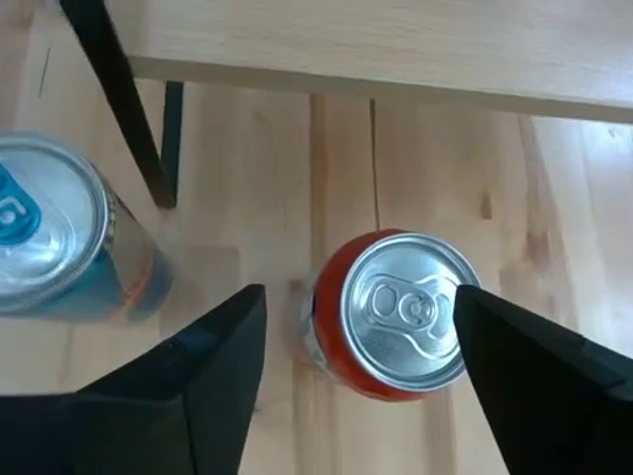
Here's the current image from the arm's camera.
The red can at (396,330) is on the left or the right of the end effector?
Easy: right.
Please say whether the blue-tabbed silver can at (11,231) lies to the right of the robot's hand. Write 1 for yes and 0 for no.
0
Vertical misalignment, gripper frame, to the red can at (396,330): how much and which way?
Estimate: 3 centimeters down.
With 5.6 centimeters more along my pointing direction, would I still be short of the red can at (396,330)? Write 1 for yes and 0 for no.
0
